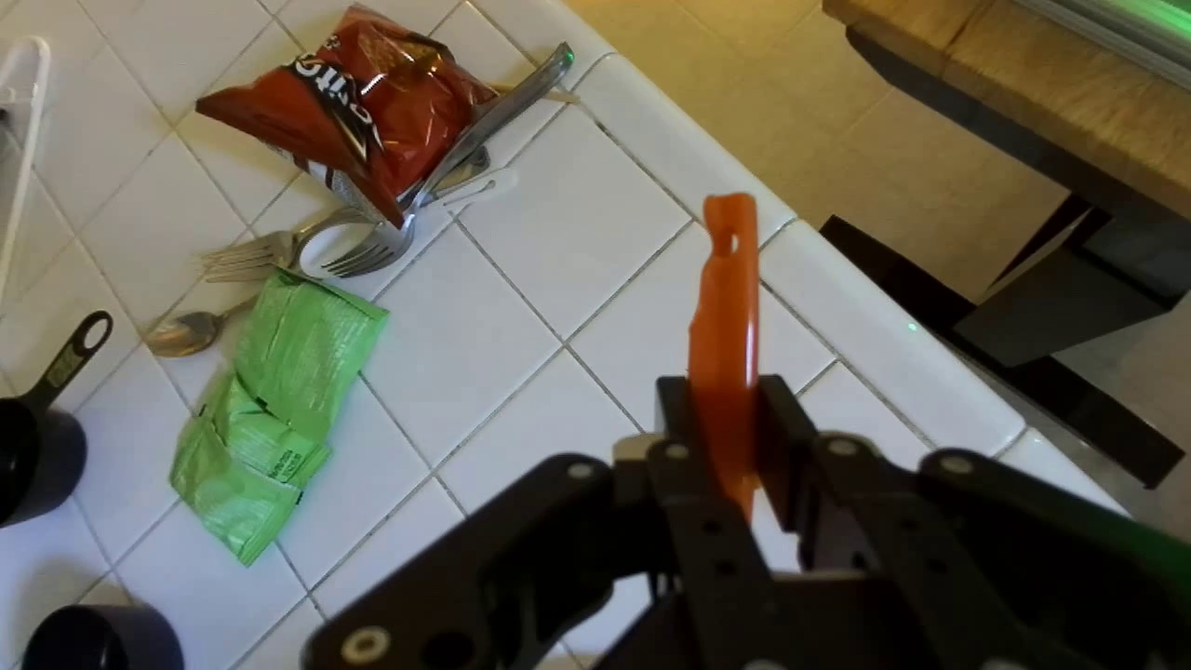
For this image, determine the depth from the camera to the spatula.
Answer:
approx. 6in
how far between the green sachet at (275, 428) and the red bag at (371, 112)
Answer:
approx. 8in
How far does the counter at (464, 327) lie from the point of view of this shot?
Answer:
approx. 17in
